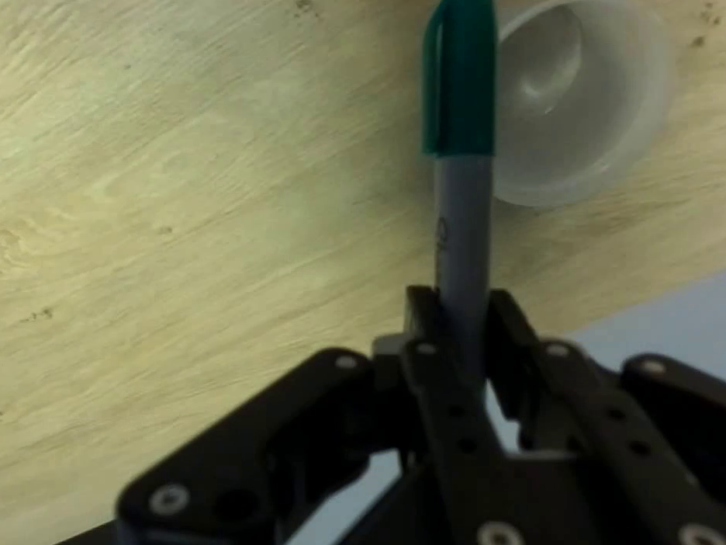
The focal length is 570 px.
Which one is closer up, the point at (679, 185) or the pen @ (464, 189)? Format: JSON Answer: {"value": "pen @ (464, 189)"}
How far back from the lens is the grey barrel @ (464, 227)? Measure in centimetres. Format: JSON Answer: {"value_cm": 15.5}
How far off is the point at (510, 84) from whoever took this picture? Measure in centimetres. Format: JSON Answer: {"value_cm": 36.9}
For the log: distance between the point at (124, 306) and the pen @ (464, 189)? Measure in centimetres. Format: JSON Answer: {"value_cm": 35.8}
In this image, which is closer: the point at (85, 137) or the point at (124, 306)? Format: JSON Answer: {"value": "point at (85, 137)"}
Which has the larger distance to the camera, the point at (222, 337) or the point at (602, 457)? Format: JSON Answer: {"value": "point at (222, 337)"}
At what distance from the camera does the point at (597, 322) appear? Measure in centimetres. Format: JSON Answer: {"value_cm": 52.2}
